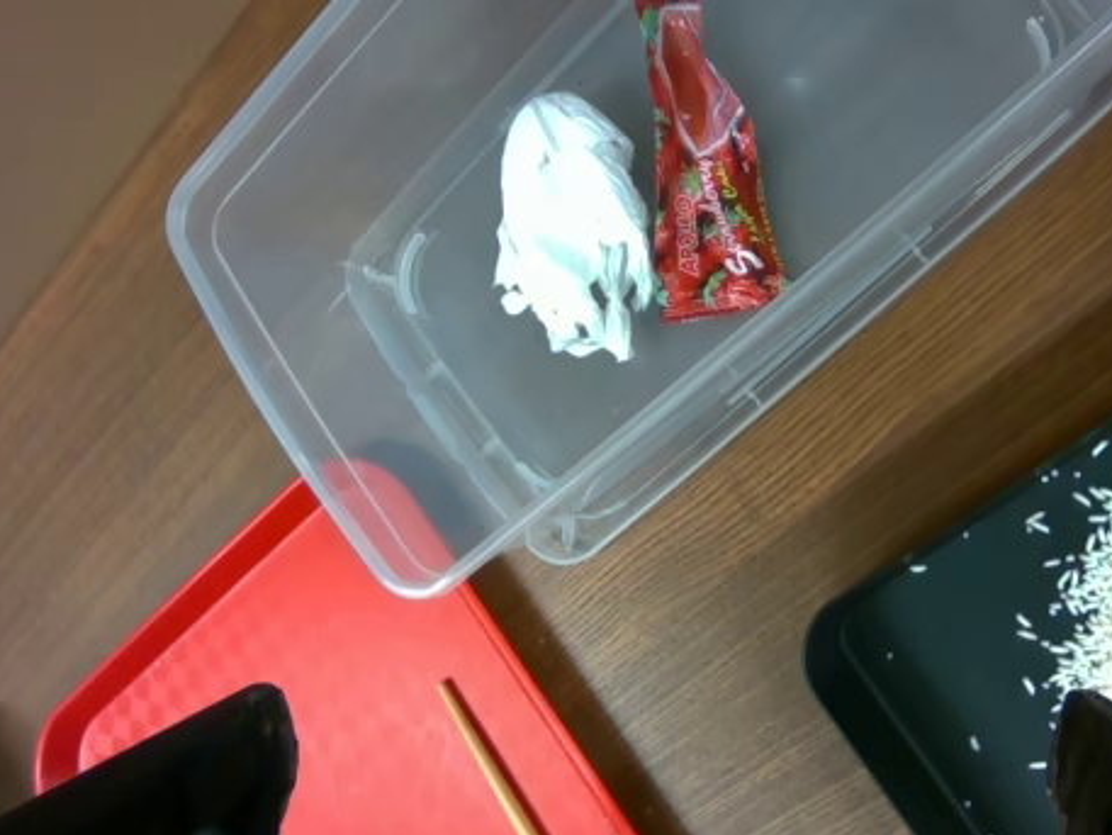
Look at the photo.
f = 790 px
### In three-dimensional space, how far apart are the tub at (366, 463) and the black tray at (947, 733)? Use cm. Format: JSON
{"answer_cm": 24}

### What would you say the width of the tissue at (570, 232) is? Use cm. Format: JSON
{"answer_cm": 6}

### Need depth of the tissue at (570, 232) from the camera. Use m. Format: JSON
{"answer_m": 0.32}

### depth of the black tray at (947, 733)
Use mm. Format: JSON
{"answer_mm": 302}

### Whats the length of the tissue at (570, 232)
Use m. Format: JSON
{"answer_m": 0.10}

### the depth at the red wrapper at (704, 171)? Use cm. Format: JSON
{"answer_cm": 31}

